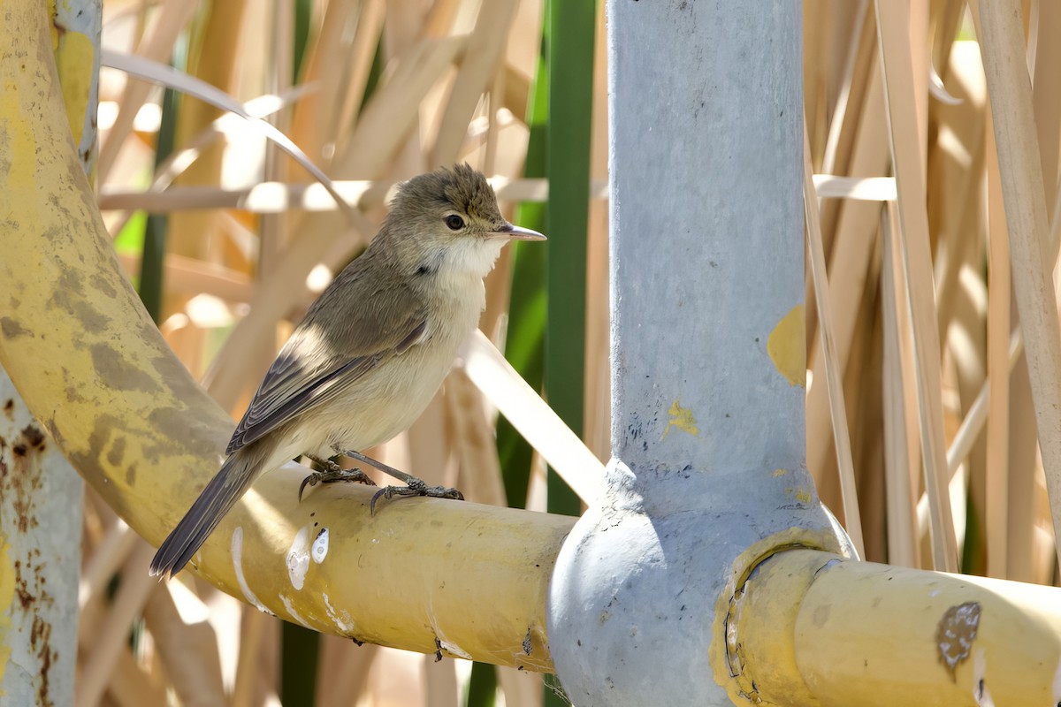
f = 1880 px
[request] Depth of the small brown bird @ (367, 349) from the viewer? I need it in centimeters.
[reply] 44.8
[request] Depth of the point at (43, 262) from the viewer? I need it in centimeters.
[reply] 35.4
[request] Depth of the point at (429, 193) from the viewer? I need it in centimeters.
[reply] 47.1
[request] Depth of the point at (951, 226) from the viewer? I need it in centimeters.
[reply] 43.9
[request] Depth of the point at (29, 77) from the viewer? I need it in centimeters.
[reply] 35.3
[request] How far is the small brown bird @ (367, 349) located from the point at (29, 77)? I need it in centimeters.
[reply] 12.1
